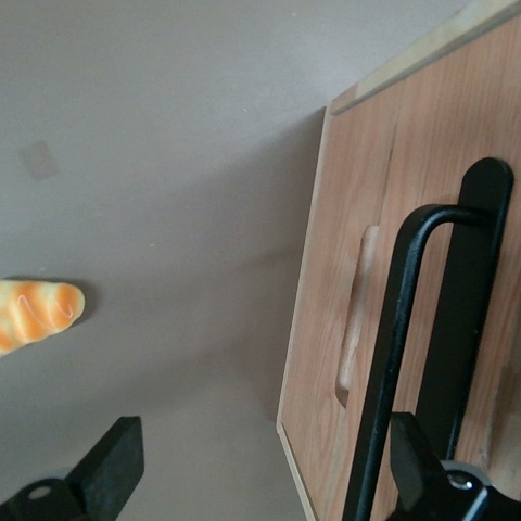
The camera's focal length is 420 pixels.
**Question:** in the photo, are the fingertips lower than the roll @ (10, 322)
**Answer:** Yep

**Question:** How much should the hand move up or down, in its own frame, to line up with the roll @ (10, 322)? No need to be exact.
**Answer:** Down: 2 centimetres

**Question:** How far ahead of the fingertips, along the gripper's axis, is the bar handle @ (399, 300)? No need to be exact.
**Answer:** 2 centimetres

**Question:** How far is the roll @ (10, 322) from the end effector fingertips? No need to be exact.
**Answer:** 28 centimetres

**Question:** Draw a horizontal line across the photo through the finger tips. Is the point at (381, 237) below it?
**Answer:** Nope

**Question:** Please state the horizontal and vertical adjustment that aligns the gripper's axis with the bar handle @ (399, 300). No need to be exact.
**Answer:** Right: 6 centimetres and up: 3 centimetres

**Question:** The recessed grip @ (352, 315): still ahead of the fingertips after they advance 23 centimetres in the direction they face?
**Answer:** Nope

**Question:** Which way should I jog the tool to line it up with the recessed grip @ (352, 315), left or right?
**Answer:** Right

